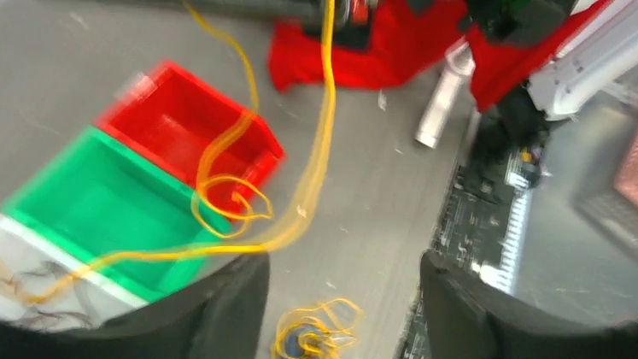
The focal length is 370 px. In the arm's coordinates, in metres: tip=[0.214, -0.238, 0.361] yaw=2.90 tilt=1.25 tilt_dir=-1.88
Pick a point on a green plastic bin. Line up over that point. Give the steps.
Green plastic bin: at (100, 203)
Going straight down, the gripper lands at: (292, 318)
Gap right in the image ~ -0.246 m
Gap up in the image ~ 0.133 m
Image right, in the arm's axes = (cos(yaw), sin(yaw)) = (cos(2.90), sin(2.90)) = (-0.971, 0.239)
Image up, in the arm's axes = (-sin(yaw), cos(yaw)) = (-0.239, -0.971)
Move = gap right * image right + gap up * image up = -0.246 * (-0.971, 0.239) + 0.133 * (-0.239, -0.971) = (0.207, -0.188) m
Target = tip + move = (0.214, -0.238) + (0.207, -0.188) = (0.421, -0.426) m
Distance to move = sqrt(0.207**2 + (-0.188)**2) = 0.280 m
Lined up to begin with (within 0.02 m)? 0.280 >= 0.02, so no
